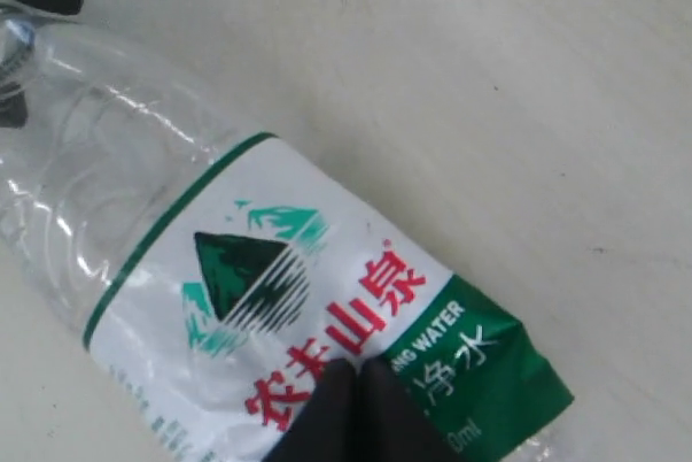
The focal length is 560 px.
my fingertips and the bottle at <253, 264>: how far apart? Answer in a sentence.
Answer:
The bottle at <253, 264> is located 0.037 metres from the end effector's fingertips.
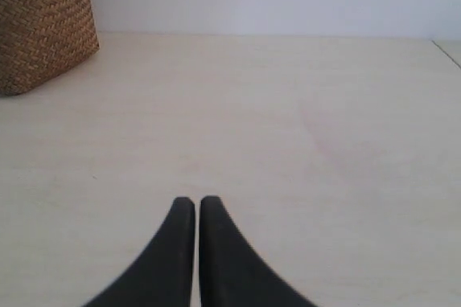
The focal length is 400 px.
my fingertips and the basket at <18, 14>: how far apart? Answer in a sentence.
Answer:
The basket at <18, 14> is located 0.410 metres from the end effector's fingertips.
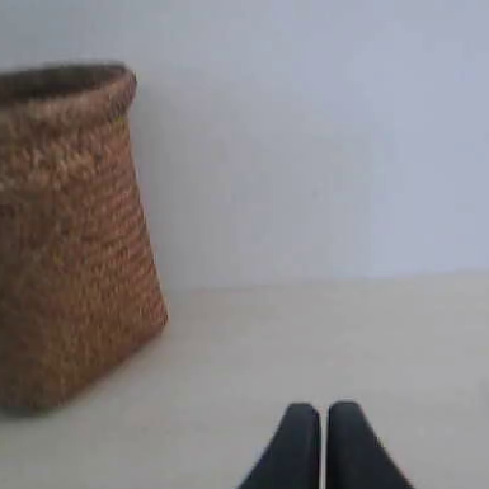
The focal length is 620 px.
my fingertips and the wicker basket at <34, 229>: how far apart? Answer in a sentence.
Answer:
The wicker basket at <34, 229> is located 0.392 metres from the end effector's fingertips.
